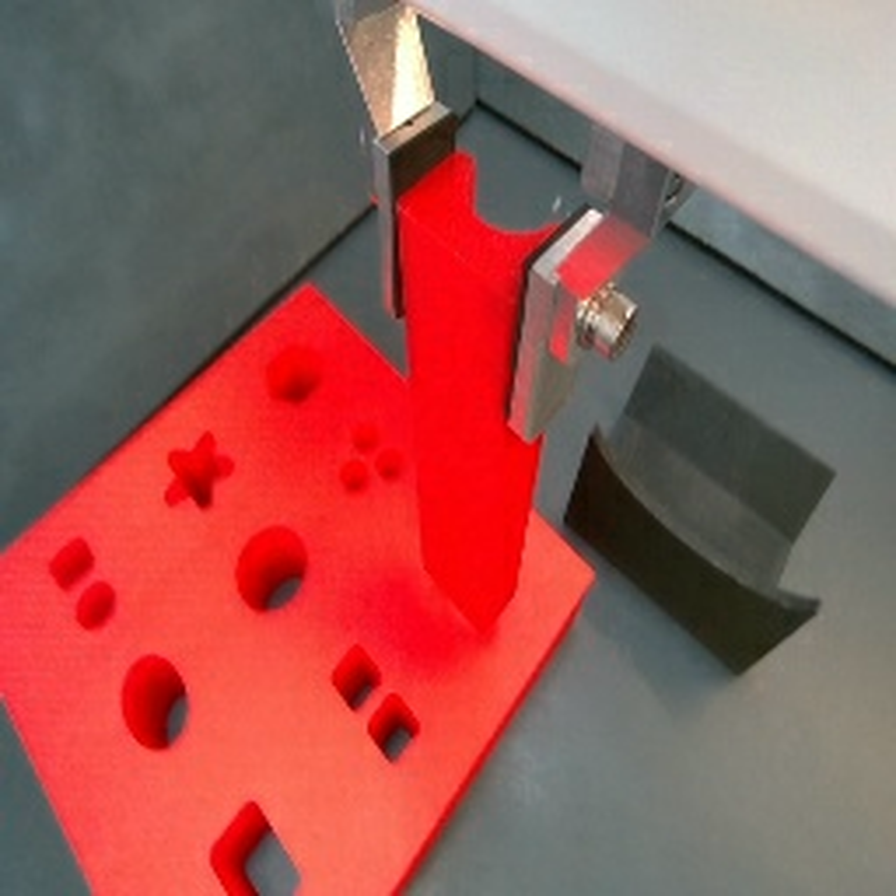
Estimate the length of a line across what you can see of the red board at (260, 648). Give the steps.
Real size ≈ 22.8 cm
Edge pixels: (93, 477), (435, 828)
Apparent size = √((435 - 93)² + (828 - 477)²) = 490 px
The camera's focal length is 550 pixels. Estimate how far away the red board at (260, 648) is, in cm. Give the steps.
Distance from the camera = focal length · real size / apparent size = 550 · 22.8 / 490 = 25.6 cm
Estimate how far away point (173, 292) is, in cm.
37.1
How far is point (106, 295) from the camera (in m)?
0.348
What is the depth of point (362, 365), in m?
0.333
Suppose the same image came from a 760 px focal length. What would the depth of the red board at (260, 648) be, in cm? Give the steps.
Distance from the camera = focal length · real size / apparent size = 760 · 22.8 / 490 = 35.4 cm
